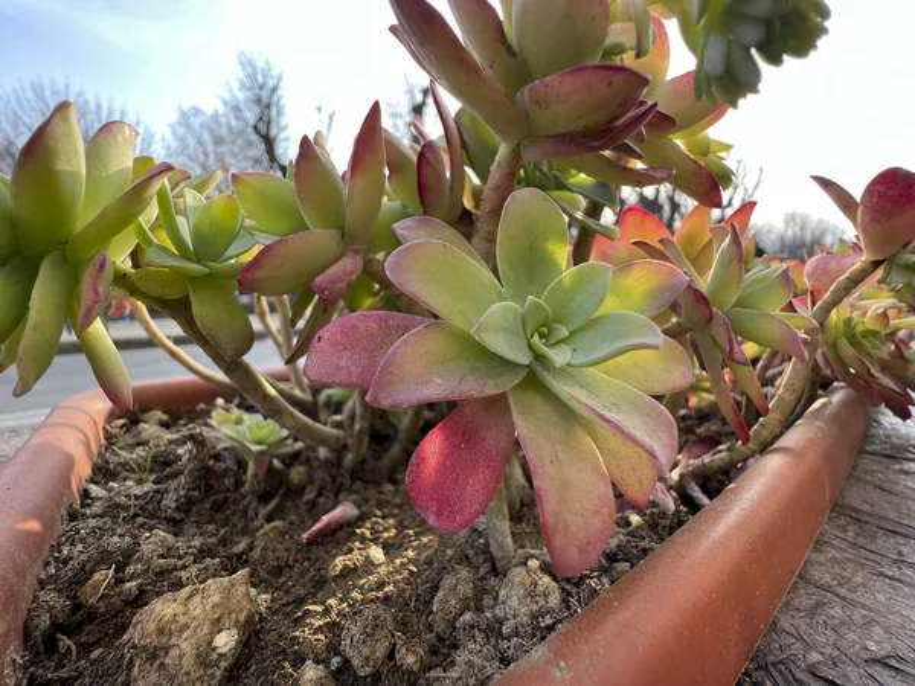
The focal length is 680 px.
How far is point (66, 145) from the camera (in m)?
0.151
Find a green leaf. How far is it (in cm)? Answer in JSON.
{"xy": [439, 369], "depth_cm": 13.7}
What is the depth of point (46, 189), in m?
0.151
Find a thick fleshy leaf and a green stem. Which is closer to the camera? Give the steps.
Thick fleshy leaf: at (563, 477), depth ≈ 13.4 cm
Green stem: at (786, 386), depth ≈ 22.9 cm
Compare the depths: 13.4 < 22.9
Closer to the camera: thick fleshy leaf
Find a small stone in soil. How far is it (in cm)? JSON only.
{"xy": [526, 596], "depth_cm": 17.1}
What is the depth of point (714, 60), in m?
0.139
